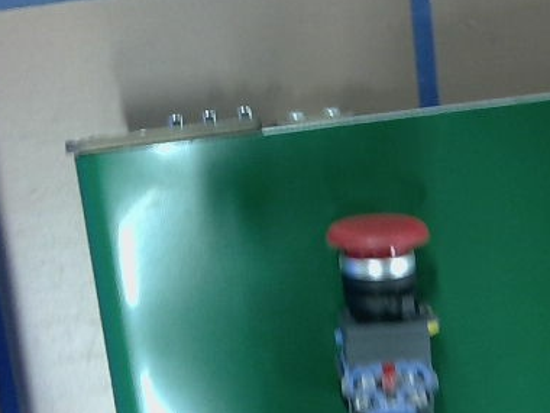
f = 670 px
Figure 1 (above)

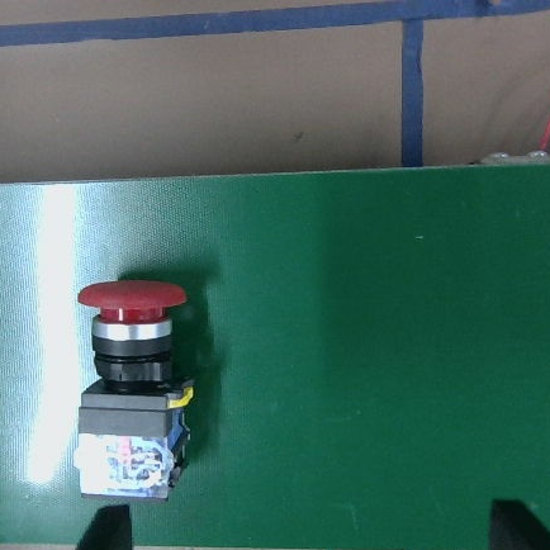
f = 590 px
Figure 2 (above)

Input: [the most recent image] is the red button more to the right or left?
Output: left
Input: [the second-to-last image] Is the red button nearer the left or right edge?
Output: right
